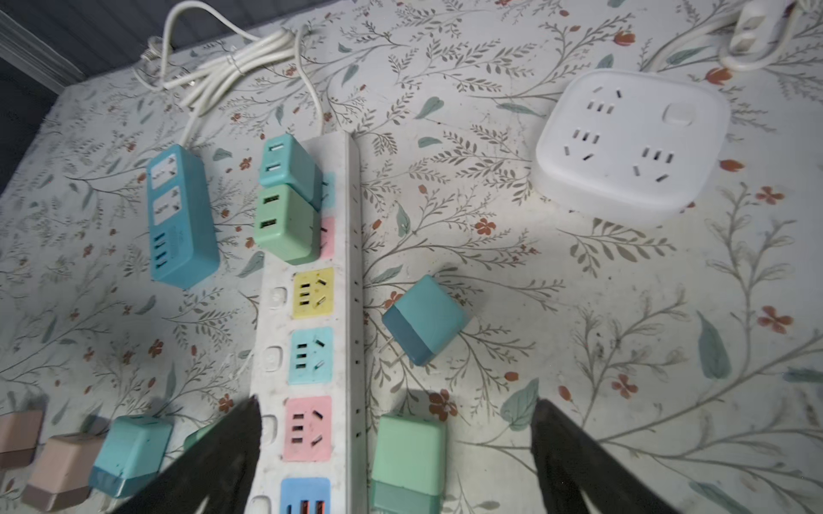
Input: Seen from the wrist camera, is moving the white square socket near (632, 142) toward the dark teal plug near (423, 317) a move to the right or to the left?
Output: left
Input: Quick question: the pale green plug near (409, 449) or the white power strip near (312, 311), which is farther from the gripper's fingertips?
Output: the white power strip
Input: Does the pale green plug near (409, 449) need to move down or up in the image so that it reaches the white square socket near (632, 142)?
Output: up
